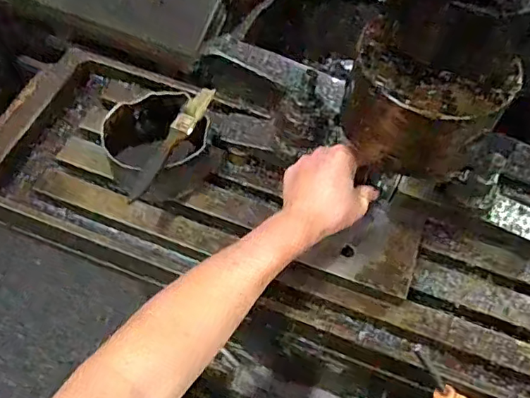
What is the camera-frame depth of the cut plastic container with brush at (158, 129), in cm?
55.8
